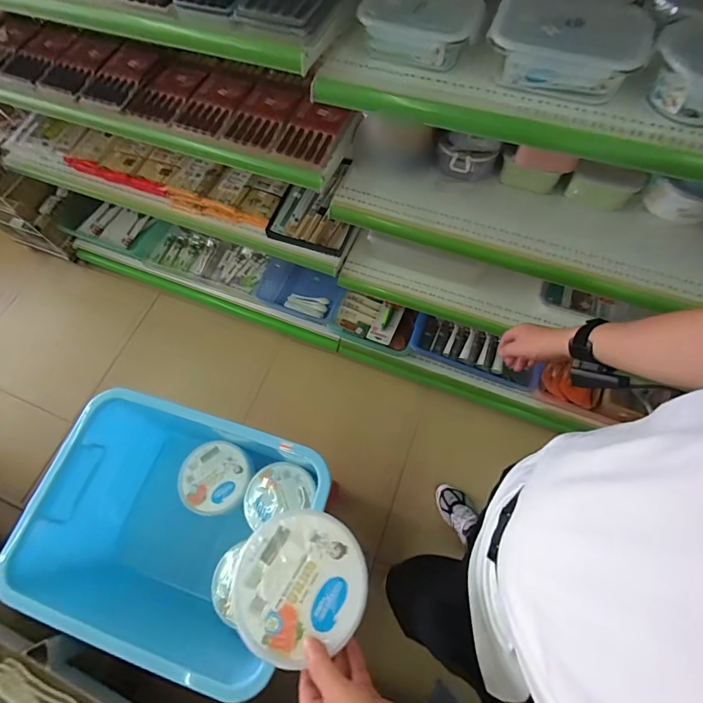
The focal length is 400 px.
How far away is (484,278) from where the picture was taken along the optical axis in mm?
1044

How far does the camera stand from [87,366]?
1601mm

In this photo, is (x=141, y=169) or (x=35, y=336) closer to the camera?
(x=141, y=169)

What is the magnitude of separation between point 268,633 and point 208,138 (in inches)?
33.24

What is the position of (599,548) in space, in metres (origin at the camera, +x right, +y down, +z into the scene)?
(0.169, 0.133, 0.280)

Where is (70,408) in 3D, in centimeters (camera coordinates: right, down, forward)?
(-105.6, 20.7, 151.5)

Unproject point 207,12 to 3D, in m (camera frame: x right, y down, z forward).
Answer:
(-0.212, -0.499, 0.557)

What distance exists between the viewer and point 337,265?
42.80 inches

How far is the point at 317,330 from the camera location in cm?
143.7

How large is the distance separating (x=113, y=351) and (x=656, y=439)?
1.787 metres

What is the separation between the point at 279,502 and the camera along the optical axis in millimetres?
814

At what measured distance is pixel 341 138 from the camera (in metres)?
0.807

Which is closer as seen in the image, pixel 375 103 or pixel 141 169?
pixel 375 103

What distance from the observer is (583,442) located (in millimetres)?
403

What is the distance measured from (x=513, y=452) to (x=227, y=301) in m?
1.141

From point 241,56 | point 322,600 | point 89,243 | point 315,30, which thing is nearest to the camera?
point 322,600

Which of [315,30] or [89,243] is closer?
[315,30]

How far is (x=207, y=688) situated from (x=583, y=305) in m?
1.088

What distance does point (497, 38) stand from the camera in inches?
19.93

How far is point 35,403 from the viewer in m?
1.513

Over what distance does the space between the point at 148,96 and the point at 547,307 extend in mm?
1055

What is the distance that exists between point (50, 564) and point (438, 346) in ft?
3.584

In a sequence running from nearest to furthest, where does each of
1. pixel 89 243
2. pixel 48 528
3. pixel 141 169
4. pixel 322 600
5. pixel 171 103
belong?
pixel 322 600
pixel 48 528
pixel 171 103
pixel 141 169
pixel 89 243
